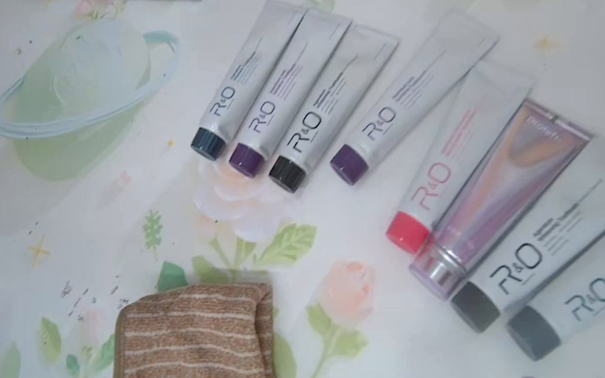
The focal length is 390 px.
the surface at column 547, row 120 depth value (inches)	11.1
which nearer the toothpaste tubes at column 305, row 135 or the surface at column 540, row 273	surface at column 540, row 273
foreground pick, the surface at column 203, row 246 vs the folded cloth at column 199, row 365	folded cloth at column 199, row 365
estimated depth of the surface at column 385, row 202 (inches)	12.5
